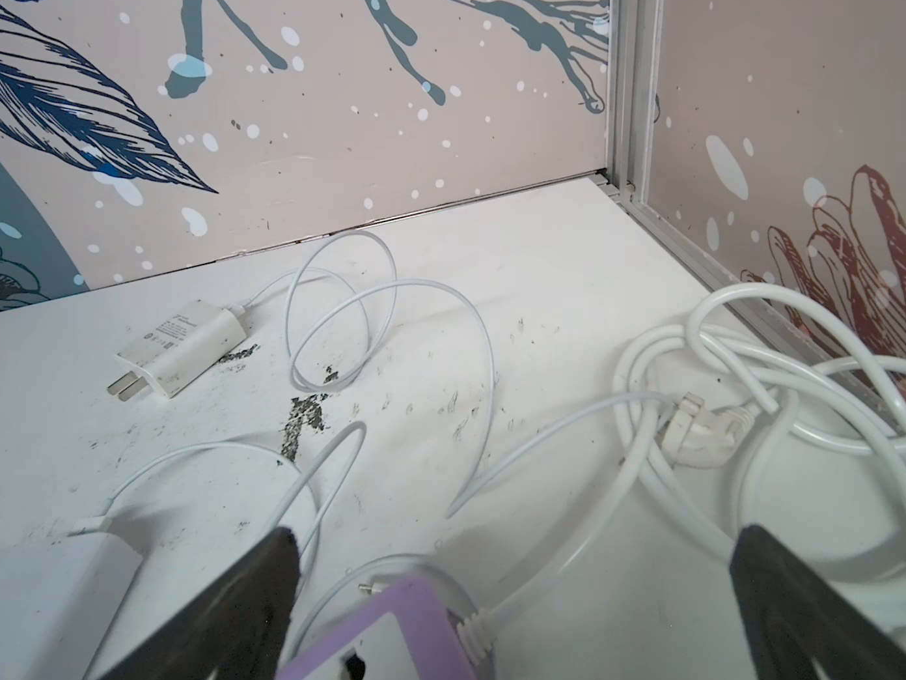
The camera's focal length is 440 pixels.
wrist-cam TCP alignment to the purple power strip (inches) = 2 to the left, then 3 down
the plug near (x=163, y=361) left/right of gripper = left
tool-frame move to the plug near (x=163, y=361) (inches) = 9 to the left, then 3 down, then 7 forward
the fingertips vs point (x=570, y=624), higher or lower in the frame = higher
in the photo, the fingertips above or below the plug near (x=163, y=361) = below
